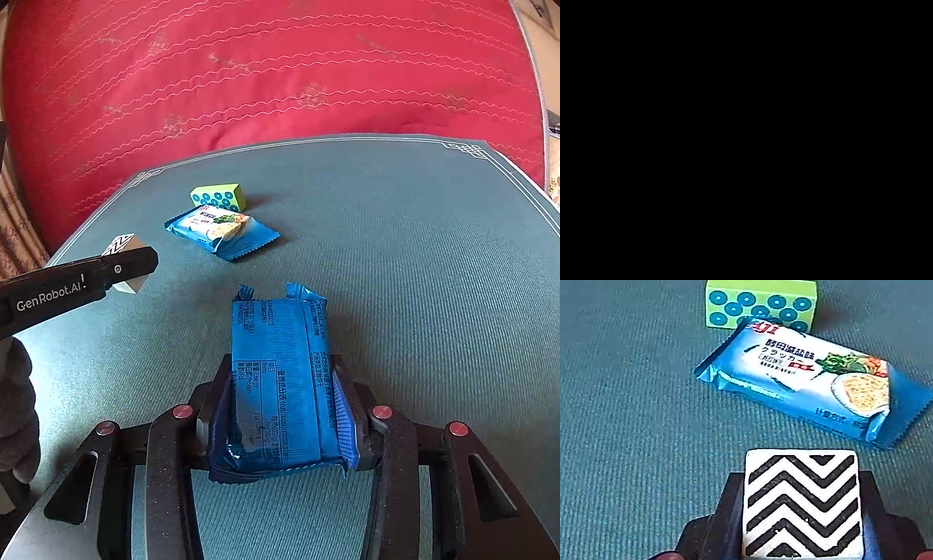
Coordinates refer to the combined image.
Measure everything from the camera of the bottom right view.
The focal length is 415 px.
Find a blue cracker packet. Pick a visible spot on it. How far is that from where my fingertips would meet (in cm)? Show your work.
Where the fingertips would meet: pixel (803, 486), depth ≈ 13.1 cm
Blue cracker packet: pixel (815, 379), depth ≈ 18.8 cm
Forward = object depth − fingertip depth = 18.8 − 13.1 = 5.7 cm
Right of the fingertips ≈ 0.5 cm
Down from the fingertips ≈ -3.5 cm
Straight-line distance = √(forward² + right² + down²) = √(5.7² + 0.5² + (-3.5)²) = 6.7 cm
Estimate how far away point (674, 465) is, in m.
0.172
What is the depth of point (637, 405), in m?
0.190
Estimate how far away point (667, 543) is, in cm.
14.8
